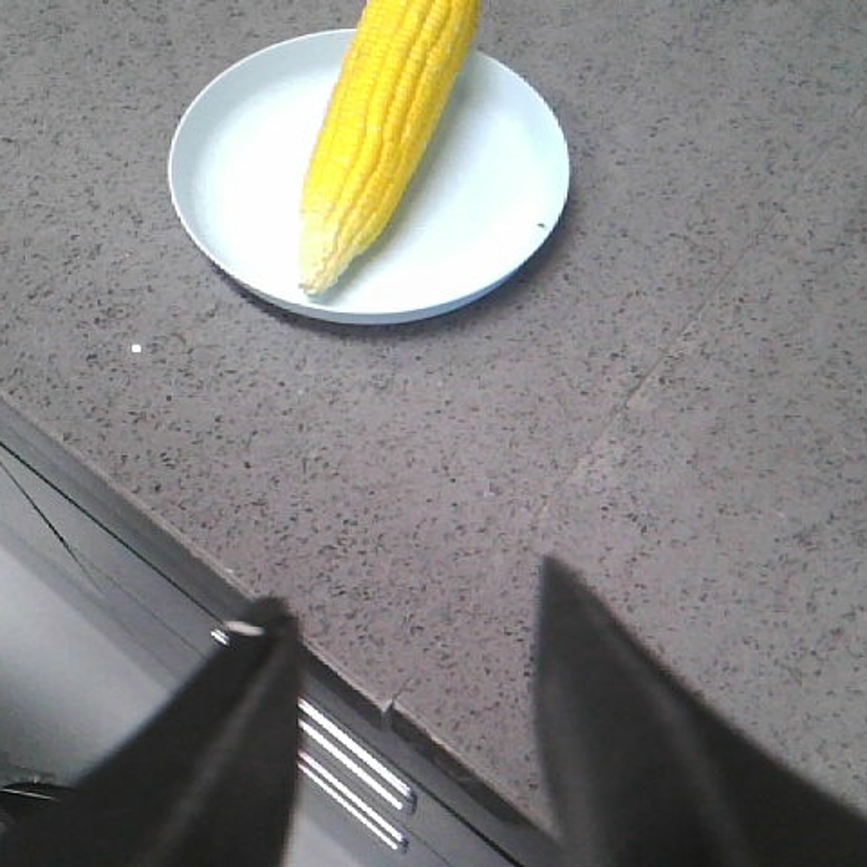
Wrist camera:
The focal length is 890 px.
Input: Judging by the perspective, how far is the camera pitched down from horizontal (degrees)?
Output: 60°
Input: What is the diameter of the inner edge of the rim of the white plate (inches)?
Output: 7 inches
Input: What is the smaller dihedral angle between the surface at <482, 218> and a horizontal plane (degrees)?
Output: 3°
